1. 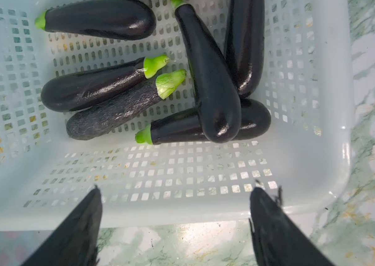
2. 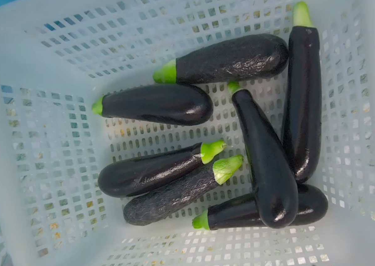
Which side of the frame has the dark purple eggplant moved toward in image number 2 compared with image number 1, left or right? right
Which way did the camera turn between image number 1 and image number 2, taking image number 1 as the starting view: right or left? left
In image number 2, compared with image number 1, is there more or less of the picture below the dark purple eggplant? less
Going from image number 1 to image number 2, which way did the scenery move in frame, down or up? down
